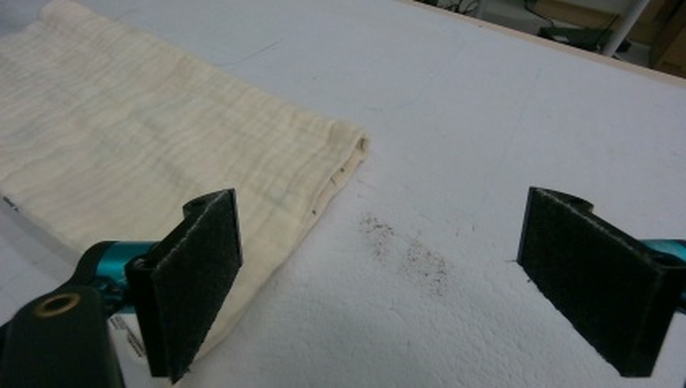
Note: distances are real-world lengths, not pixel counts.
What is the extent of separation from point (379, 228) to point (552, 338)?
0.286 feet

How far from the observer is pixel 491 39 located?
0.338 metres

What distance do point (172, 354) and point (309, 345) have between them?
0.079 meters

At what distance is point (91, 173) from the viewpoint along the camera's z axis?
0.618 feet

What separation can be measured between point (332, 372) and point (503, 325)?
7.5 cm

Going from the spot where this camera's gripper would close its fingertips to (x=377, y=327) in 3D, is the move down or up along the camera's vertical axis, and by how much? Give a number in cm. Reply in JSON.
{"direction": "down", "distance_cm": 4.8}

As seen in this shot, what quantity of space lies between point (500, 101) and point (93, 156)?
0.898 ft

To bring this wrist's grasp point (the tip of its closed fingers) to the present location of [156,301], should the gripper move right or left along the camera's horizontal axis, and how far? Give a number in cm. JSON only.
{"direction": "left", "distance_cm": 4.2}

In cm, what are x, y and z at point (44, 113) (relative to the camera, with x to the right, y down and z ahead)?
(-18.7, -5.0, 21.8)

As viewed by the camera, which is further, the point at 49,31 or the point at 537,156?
the point at 49,31

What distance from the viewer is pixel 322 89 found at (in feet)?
0.849

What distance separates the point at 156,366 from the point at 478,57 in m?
0.329

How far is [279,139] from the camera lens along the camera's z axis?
21.0cm

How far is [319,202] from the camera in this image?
183mm

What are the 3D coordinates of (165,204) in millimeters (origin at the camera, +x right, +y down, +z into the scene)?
(-89, 6, 177)

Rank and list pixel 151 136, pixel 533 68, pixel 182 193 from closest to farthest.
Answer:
pixel 182 193, pixel 151 136, pixel 533 68

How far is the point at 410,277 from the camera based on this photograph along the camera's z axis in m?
0.160

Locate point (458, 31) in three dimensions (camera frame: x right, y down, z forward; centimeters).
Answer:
(11.4, -16.0, 34.6)

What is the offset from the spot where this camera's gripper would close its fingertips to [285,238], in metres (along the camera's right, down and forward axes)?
(-0.036, 0.015, 0.053)

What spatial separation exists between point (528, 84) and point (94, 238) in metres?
0.312

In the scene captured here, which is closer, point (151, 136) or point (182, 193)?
point (182, 193)

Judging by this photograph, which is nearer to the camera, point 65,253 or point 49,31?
point 65,253

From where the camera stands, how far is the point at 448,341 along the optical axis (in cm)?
14.2

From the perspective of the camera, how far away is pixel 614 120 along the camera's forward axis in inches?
10.18

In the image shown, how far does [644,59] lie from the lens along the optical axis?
1.786m

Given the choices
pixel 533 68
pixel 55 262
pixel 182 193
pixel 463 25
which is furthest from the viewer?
pixel 463 25

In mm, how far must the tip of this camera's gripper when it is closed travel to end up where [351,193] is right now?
80
